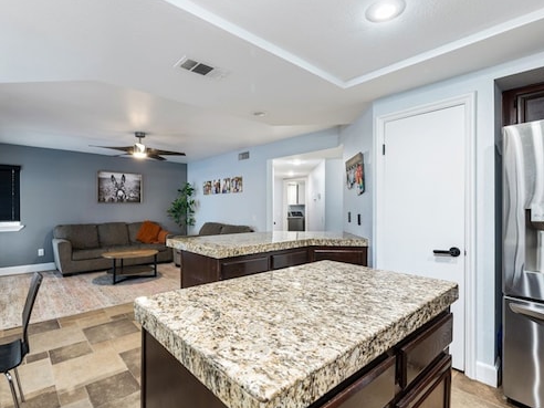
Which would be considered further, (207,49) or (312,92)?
(312,92)

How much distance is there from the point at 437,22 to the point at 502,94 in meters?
1.06

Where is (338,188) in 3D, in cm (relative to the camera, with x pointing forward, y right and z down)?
(704, 154, -36)

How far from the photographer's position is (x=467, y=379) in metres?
2.24

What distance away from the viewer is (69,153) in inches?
222

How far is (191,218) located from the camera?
7258 millimetres

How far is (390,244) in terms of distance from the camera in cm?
268

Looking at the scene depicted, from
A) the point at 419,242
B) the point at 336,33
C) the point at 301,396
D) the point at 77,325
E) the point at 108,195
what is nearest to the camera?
the point at 301,396

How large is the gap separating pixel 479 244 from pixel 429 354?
4.93 feet

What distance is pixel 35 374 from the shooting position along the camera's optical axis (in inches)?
82.7

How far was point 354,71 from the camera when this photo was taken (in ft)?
7.54

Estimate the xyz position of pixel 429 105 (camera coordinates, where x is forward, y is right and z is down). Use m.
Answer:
(2.45, 1.25, -0.79)

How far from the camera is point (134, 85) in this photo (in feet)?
7.42

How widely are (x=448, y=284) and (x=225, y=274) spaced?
136 cm

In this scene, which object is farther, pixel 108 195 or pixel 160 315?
pixel 108 195

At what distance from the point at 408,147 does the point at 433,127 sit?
231 mm

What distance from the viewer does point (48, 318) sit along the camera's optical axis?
3121 millimetres

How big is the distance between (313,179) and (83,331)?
6838mm

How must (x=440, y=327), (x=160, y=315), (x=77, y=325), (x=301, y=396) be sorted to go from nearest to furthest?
(x=301, y=396)
(x=160, y=315)
(x=440, y=327)
(x=77, y=325)

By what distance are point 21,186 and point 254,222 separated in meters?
4.30

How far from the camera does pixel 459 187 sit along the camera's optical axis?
7.58 ft

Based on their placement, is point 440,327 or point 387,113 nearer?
point 440,327

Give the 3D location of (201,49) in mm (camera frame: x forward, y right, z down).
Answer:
(1801, -437, -950)
